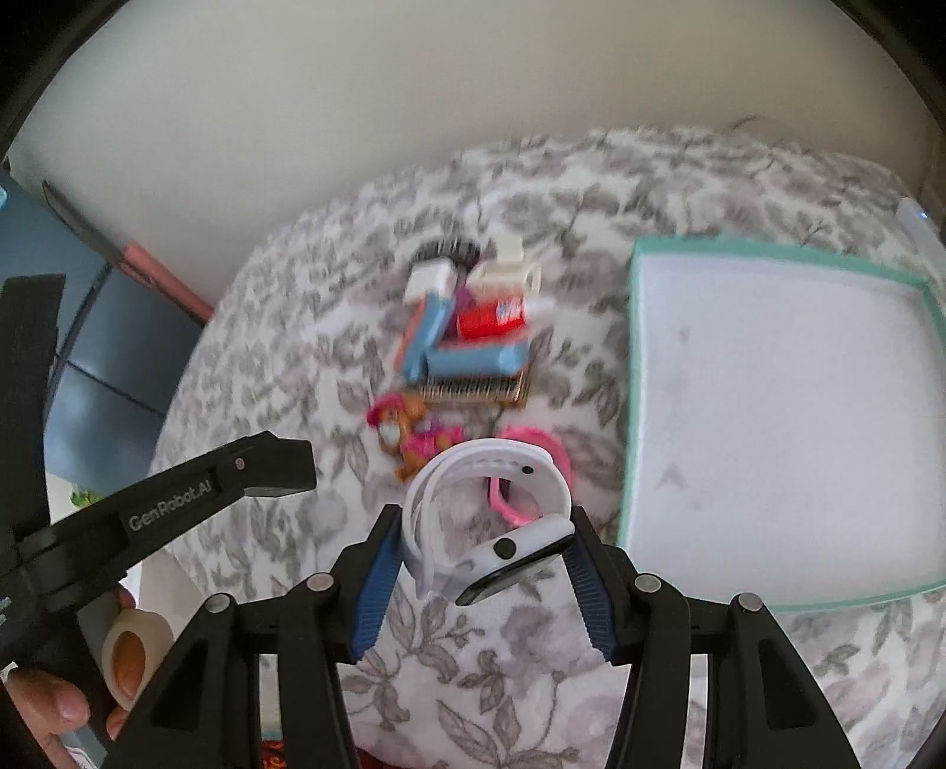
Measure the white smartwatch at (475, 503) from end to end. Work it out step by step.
Actual size ≈ 4.7 cm
Endpoints: (449, 448), (513, 584)
Size in pixels = √((513 - 449)² + (584 - 448)²) = 150 px
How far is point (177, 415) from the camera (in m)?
0.542
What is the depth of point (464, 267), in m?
0.314
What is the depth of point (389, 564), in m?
0.095
